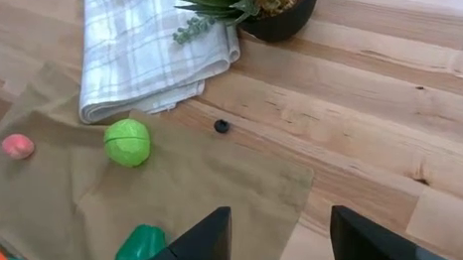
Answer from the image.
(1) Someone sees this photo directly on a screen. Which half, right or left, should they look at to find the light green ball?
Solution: Left
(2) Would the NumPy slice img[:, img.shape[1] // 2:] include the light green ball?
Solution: No
